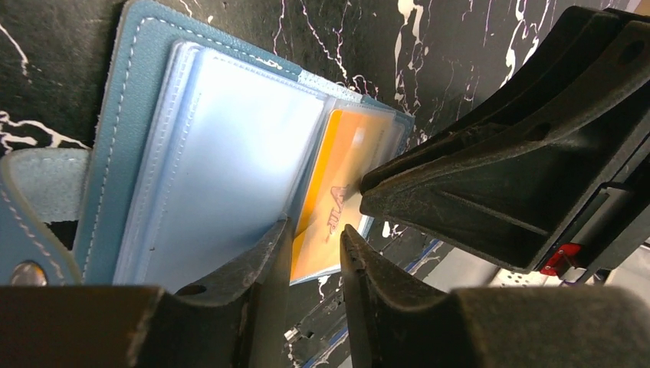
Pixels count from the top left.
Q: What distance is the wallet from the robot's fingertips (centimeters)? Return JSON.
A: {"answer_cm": 6.1}
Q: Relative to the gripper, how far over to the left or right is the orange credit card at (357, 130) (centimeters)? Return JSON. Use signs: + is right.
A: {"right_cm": 2.1}
